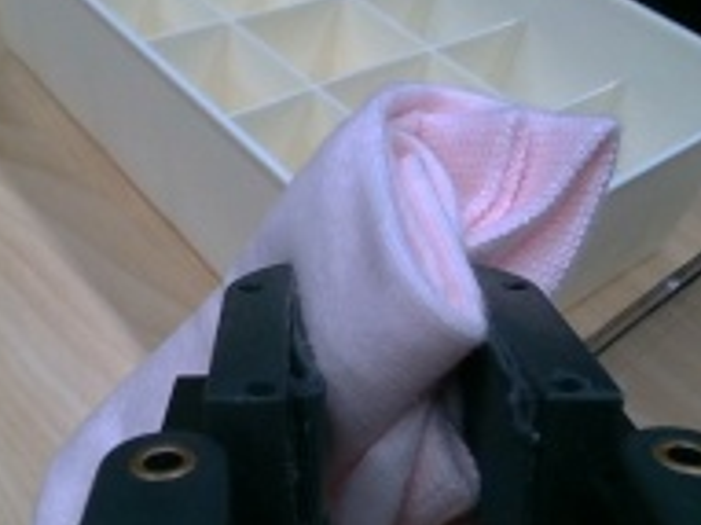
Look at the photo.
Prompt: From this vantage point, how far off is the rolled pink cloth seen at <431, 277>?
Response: I'd say 8.9 cm.

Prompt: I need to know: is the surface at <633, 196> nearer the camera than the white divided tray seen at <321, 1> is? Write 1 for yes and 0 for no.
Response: 1

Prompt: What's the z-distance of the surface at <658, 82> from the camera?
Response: Somewhere near 33.1 cm.

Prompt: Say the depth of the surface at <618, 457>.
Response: It's about 7.1 cm away.

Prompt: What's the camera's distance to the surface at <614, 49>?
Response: 34.1 cm.

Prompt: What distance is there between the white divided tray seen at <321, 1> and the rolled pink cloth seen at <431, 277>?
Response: Roughly 29.1 cm.

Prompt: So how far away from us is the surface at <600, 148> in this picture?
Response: Estimated at 11.2 cm.

